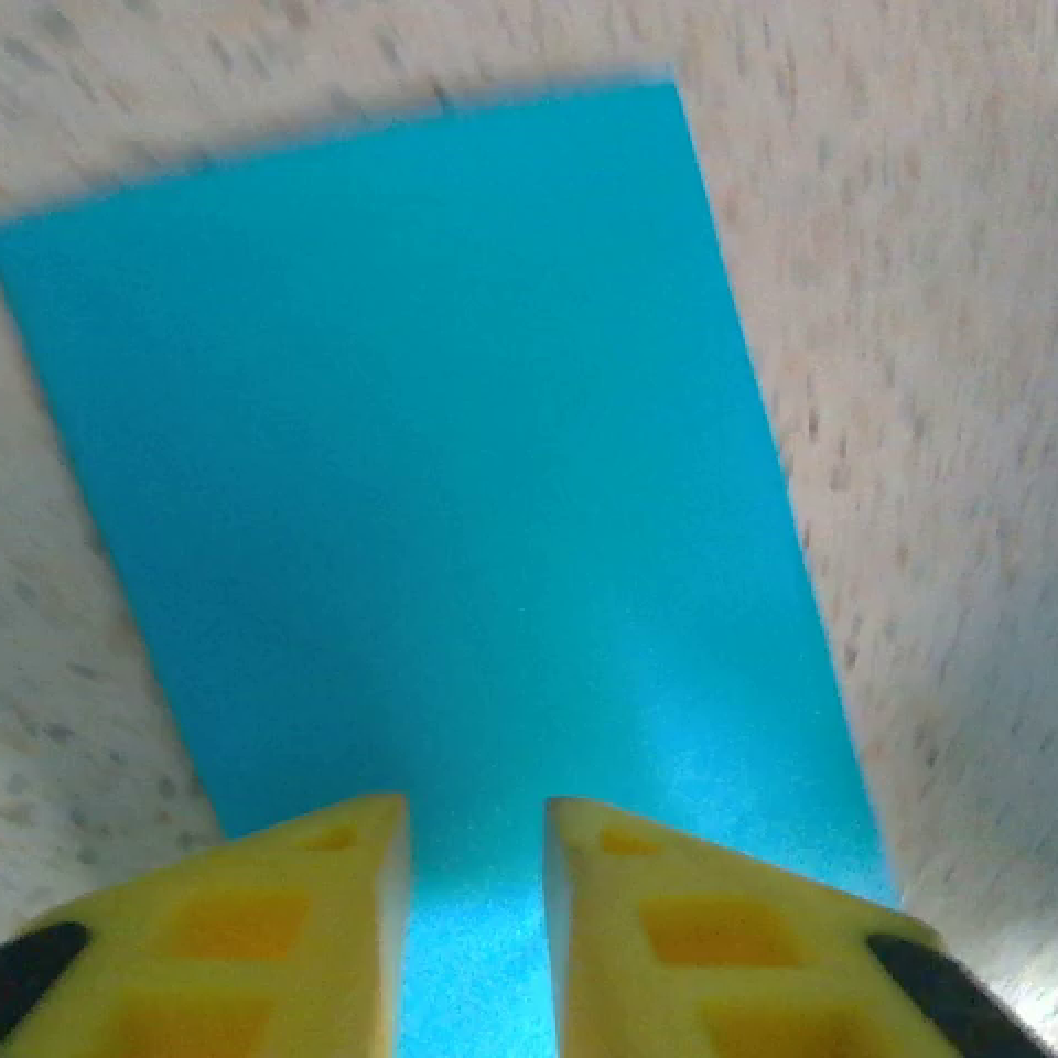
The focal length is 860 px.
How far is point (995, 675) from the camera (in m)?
0.159
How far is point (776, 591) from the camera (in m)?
0.139
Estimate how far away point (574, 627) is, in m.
0.126
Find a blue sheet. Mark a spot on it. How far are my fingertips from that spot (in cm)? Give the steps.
Where the fingertips would meet: pixel (474, 842), depth ≈ 9.3 cm
Blue sheet: pixel (402, 391), depth ≈ 11.6 cm
Forward = object depth − fingertip depth = 11.6 − 9.3 = 2.3 cm
Right of the fingertips ≈ -0.9 cm
Down from the fingertips ≈ -5.3 cm
Straight-line distance = √(forward² + right² + down²) = √(2.3² + (-0.9)² + (-5.3)²) = 5.8 cm
